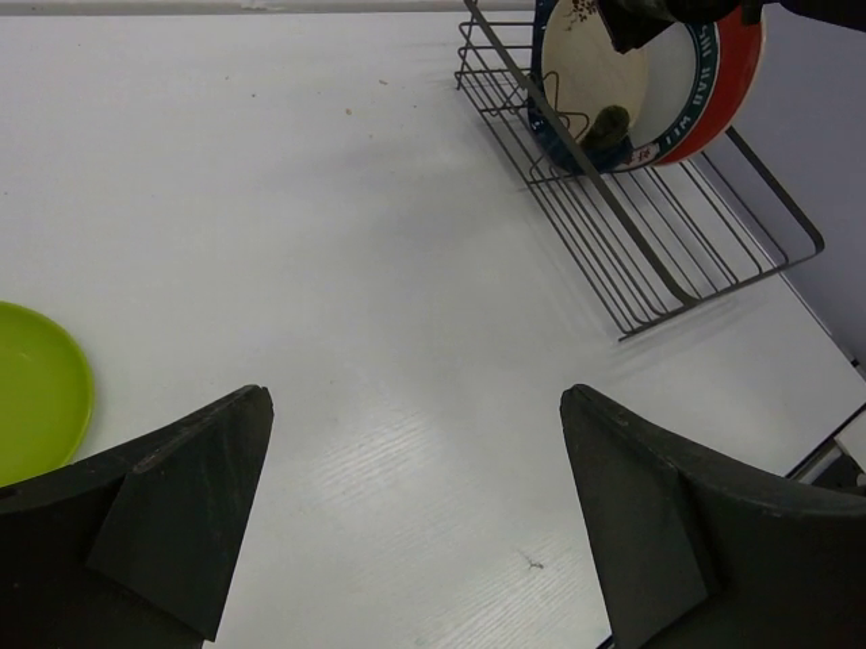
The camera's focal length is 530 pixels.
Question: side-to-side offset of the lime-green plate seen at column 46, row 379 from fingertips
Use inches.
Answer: left 9.8 inches

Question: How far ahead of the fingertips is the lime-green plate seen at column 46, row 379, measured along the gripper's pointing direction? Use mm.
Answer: 112 millimeters

